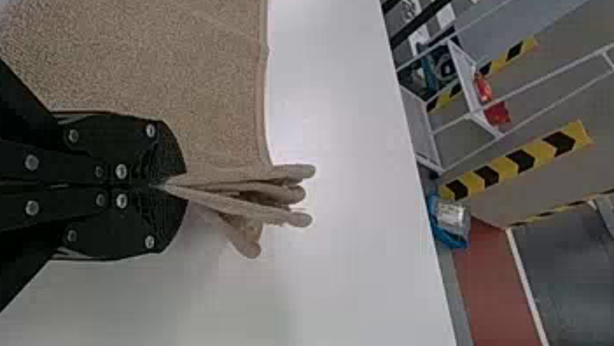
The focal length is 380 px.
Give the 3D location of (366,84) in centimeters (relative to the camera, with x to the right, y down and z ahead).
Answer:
(7.6, -11.3, 48.6)

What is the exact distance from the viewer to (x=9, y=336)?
167 mm

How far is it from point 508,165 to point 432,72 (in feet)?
2.987

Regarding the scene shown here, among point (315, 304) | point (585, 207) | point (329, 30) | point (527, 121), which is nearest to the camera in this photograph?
point (315, 304)

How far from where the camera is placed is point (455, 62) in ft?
6.535

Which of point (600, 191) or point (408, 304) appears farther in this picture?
point (600, 191)

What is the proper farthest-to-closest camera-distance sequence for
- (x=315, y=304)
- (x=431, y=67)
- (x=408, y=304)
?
(x=431, y=67)
(x=408, y=304)
(x=315, y=304)

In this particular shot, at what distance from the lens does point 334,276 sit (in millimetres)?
304

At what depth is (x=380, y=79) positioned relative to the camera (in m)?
0.519

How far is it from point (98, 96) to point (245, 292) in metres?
0.161

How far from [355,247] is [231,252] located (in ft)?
0.413

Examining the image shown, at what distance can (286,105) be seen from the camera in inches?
14.41

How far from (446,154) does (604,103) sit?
79.5 centimetres

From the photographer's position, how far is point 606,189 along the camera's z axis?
2171mm

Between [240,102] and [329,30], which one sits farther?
[329,30]

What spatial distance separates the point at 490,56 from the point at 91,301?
2507 millimetres

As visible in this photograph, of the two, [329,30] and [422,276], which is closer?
[422,276]

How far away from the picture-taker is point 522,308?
8.039ft

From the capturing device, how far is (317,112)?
0.394 metres

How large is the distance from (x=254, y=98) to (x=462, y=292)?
2100 mm

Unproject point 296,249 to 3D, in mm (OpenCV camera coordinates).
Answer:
(-8, 59, 293)

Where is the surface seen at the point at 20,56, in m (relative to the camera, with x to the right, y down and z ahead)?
(-0.174, -0.071, 0.235)

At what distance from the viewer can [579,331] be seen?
2.893 meters
